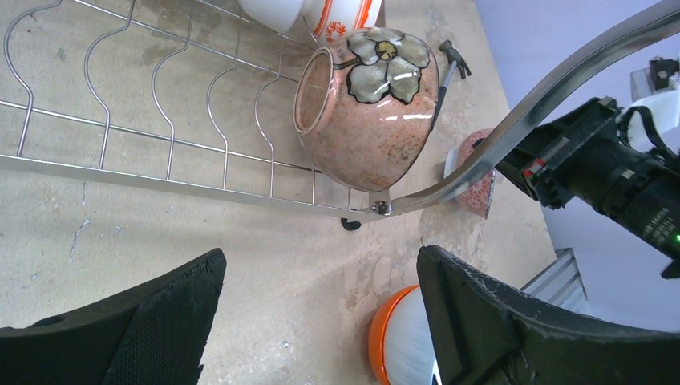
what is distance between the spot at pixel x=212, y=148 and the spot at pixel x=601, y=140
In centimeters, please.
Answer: 34.2 centimetres
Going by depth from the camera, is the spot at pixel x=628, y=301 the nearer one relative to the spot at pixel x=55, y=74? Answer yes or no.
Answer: no
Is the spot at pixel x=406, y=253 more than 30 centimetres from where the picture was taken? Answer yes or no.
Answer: yes
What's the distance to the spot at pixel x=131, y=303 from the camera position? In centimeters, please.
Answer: 8.8 centimetres
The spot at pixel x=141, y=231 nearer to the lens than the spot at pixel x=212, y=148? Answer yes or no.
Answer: yes
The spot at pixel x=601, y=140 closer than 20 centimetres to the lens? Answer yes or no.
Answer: no
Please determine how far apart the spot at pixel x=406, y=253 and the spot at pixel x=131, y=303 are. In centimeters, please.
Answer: 34.8 centimetres
